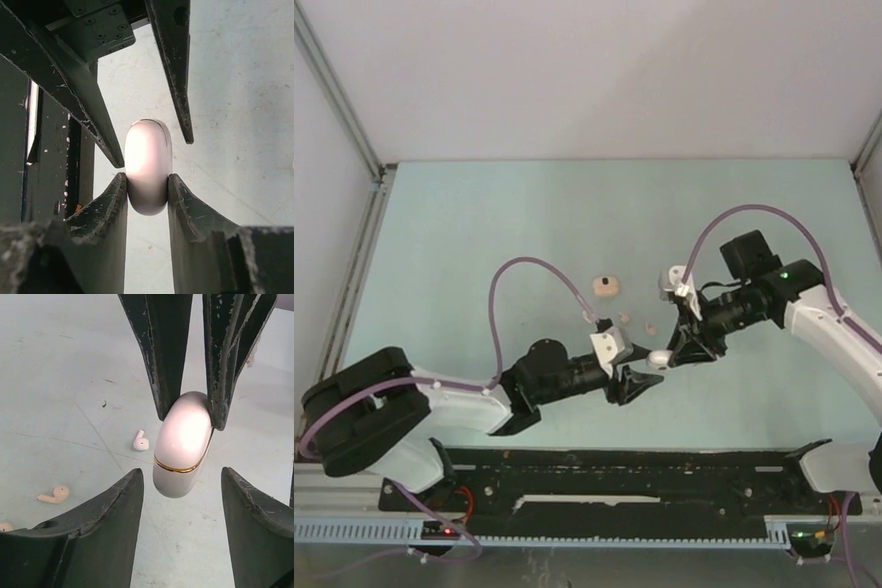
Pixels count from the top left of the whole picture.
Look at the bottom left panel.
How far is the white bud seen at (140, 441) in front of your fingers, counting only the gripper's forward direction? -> 12.0 centimeters
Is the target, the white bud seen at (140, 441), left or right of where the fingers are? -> left
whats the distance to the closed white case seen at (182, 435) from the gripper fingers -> 3.7 centimeters
